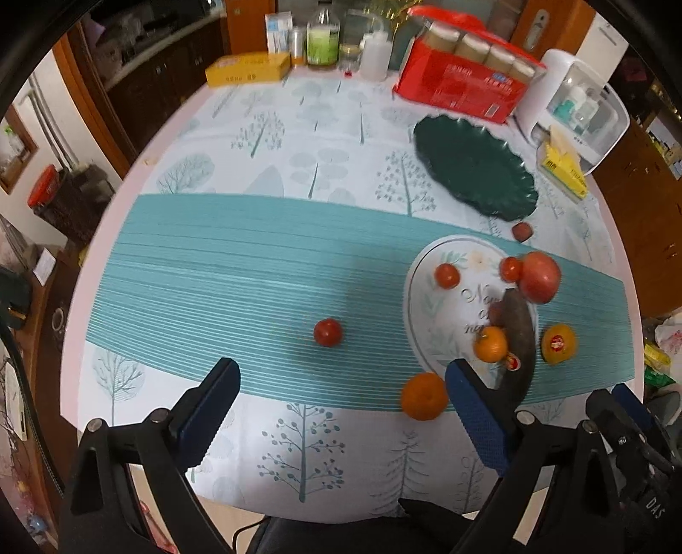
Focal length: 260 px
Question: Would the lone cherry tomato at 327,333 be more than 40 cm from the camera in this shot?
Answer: No

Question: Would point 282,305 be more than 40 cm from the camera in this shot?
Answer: No

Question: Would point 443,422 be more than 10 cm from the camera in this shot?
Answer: Yes

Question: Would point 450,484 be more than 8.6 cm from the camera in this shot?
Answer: Yes

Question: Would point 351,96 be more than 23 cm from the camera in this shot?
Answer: Yes

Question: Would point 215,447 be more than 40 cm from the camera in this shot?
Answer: No

